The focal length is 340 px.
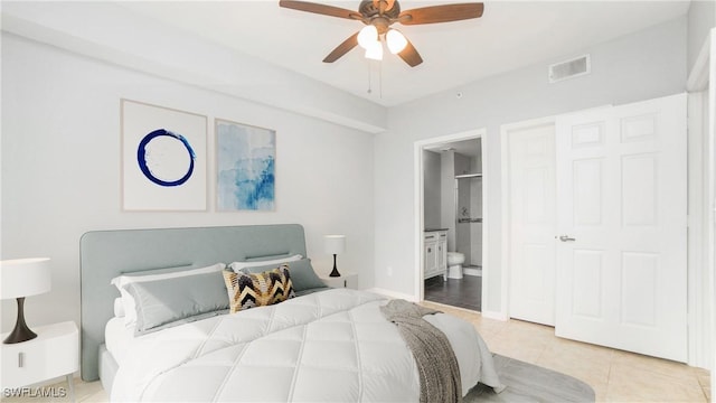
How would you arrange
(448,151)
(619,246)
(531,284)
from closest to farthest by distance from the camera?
(619,246) → (531,284) → (448,151)

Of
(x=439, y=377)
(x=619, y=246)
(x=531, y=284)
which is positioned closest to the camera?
(x=439, y=377)

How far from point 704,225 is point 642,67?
1.40m

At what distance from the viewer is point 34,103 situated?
237cm

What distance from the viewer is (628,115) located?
2.87m

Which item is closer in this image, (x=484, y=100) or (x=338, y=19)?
(x=338, y=19)

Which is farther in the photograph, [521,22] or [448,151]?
[448,151]

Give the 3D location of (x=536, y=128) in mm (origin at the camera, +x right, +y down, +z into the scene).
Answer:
(1929, -792, 3645)

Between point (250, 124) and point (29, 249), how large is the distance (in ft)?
6.72

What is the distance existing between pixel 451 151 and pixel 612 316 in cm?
410

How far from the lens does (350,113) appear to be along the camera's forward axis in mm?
4320

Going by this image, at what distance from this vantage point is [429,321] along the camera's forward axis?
2.15 metres

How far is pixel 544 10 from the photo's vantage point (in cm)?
260

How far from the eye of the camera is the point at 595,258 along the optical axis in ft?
9.95

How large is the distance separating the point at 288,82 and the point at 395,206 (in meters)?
2.23

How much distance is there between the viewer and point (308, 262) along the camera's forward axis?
11.0 ft

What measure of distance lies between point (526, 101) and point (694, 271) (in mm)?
2060

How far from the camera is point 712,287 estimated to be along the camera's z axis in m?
1.81

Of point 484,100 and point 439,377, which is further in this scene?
point 484,100

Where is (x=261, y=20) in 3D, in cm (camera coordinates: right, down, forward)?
(-78, -145, 271)

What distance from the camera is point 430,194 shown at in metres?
6.31

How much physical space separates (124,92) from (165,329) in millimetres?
1950

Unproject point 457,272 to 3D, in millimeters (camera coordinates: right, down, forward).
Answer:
(1779, 1276, 6055)
